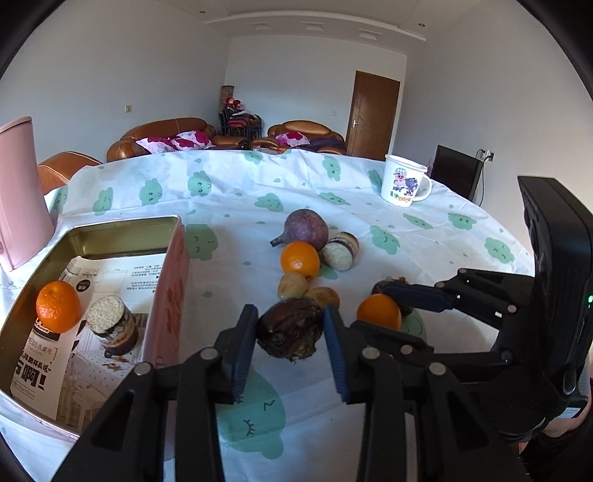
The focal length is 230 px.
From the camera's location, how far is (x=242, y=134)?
11.878 feet

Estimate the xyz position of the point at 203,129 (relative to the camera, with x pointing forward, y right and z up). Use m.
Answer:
(3.026, -1.375, 1.973)

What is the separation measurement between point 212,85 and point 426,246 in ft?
15.187

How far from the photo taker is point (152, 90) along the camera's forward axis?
201.9 centimetres

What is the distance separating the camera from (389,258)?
25.8 centimetres

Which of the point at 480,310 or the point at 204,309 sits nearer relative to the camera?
the point at 480,310

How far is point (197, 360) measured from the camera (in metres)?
0.071

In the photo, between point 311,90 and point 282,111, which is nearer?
point 311,90

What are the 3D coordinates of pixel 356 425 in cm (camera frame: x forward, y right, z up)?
(10.4, 4.0, -10.4)

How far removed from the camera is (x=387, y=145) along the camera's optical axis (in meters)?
3.775

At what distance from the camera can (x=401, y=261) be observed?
253 millimetres

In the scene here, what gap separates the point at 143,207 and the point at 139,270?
17.5cm

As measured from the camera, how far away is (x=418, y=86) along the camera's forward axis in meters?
2.502

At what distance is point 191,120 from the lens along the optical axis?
2800 mm

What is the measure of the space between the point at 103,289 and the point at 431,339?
307mm

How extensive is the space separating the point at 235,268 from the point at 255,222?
0.336ft

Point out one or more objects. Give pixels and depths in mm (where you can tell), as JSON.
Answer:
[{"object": "open pink rectangular tin", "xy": [174, 292], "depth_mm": 146}, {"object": "dark wrinkled brown fruit", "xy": [290, 327], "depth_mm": 103}, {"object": "small mandarin", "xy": [59, 306]}]

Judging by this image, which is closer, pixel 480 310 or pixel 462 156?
pixel 480 310
